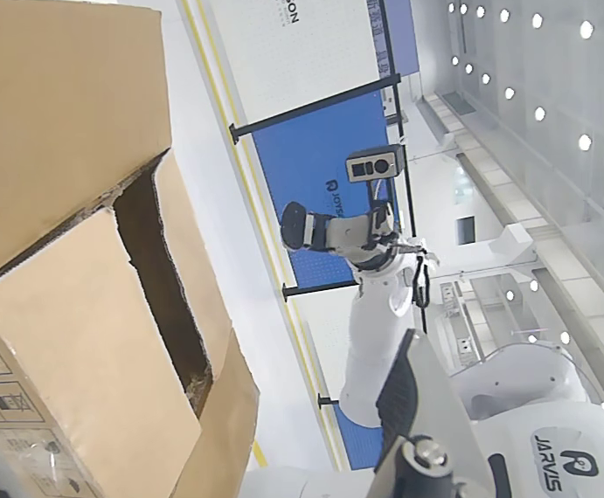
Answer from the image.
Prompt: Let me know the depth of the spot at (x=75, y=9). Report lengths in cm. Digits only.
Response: 24.3

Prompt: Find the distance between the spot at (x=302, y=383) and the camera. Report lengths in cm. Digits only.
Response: 402.4

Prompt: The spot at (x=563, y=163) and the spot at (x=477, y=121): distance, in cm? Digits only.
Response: 149.4

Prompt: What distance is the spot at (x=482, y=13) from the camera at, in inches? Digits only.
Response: 290.0

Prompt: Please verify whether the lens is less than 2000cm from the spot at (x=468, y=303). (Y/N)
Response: Y

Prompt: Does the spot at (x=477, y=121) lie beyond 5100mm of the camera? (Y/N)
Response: Y

